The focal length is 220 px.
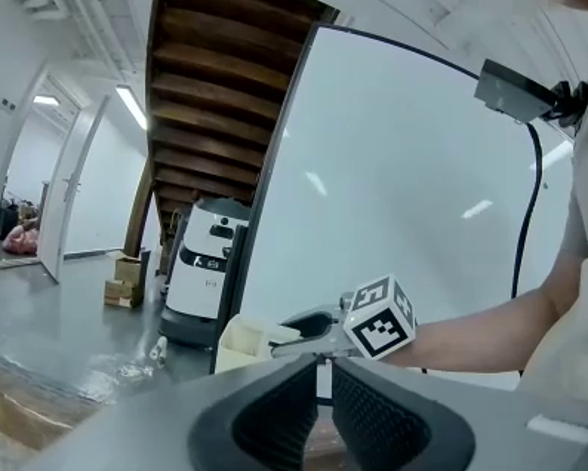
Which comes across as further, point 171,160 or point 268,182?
point 171,160

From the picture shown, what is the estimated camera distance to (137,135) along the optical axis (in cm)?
322.7

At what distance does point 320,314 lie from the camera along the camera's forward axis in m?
0.33

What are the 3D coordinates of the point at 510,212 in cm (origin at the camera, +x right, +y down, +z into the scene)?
(52.8, -6.5, 40.5)

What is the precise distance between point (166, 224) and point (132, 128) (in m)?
1.87

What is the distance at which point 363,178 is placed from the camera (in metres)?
0.43

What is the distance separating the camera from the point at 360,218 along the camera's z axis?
0.42 metres

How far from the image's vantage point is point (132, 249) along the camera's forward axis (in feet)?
7.41

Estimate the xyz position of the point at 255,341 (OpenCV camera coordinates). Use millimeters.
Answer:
(-62, 163, 326)

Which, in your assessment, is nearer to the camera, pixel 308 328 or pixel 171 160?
pixel 308 328

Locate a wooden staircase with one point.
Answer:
(221, 67)

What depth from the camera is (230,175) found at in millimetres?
2333

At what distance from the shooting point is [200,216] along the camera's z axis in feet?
5.00

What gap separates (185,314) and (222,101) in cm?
169.4

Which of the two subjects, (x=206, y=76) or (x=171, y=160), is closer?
(x=206, y=76)

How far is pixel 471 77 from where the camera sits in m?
0.44

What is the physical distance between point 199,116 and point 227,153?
17.33 inches

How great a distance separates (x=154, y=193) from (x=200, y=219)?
1.45 meters
